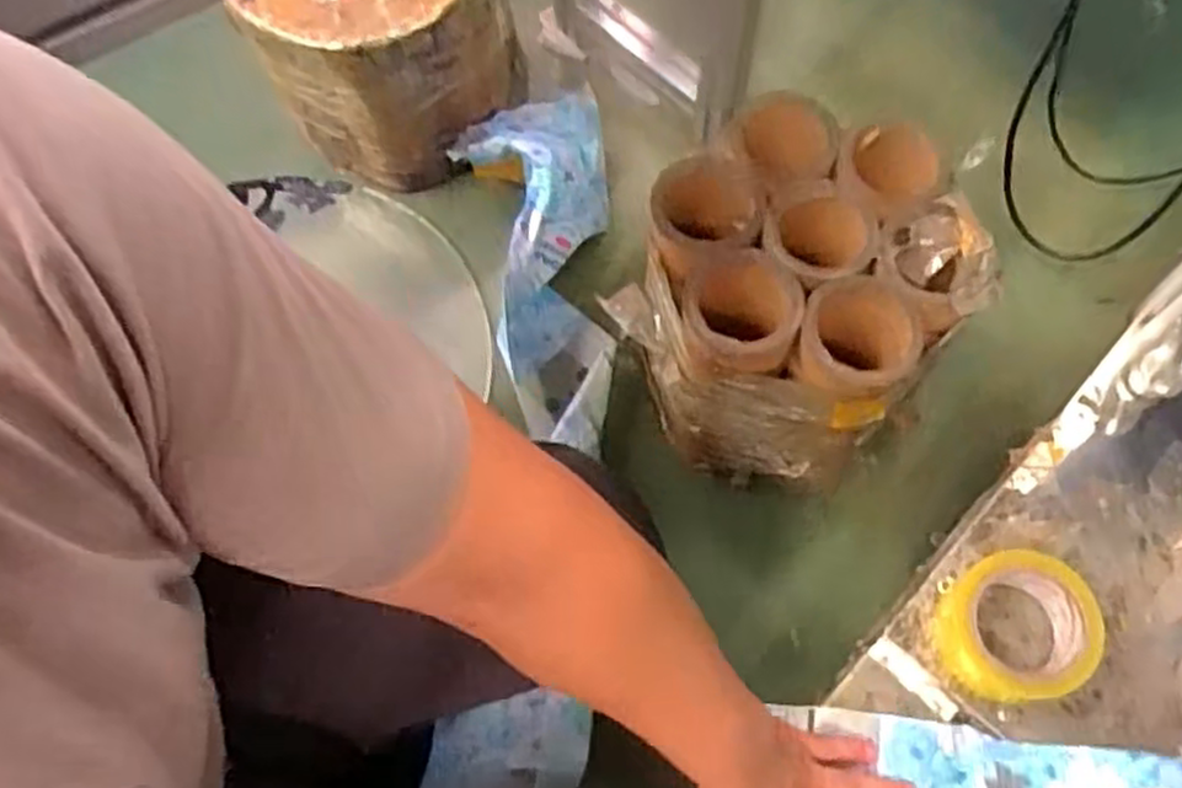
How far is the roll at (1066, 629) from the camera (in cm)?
67.6
